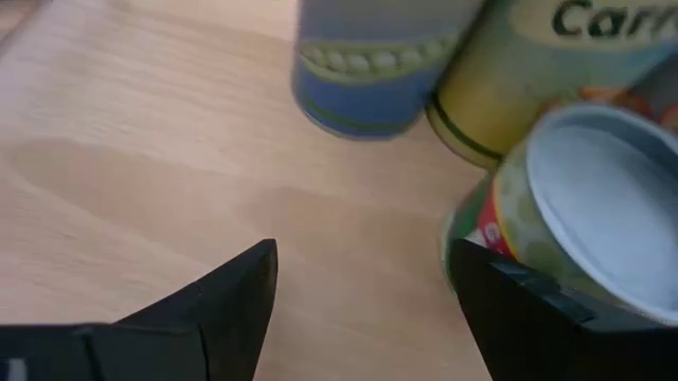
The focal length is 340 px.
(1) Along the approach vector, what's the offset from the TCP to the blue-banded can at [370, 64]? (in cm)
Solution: ~3.5 centimeters
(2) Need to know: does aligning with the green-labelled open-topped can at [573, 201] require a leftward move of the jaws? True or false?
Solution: false
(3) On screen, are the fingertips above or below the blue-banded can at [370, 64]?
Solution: below
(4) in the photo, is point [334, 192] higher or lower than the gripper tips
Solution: higher
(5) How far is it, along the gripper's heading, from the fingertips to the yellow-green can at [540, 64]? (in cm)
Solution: ~2.9 centimeters
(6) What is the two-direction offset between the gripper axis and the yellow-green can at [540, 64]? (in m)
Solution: 0.059 meters to the right, 0.056 meters up
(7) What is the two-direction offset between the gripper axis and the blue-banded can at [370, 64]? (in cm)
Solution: 0.2 centimeters to the right, 5.6 centimeters up
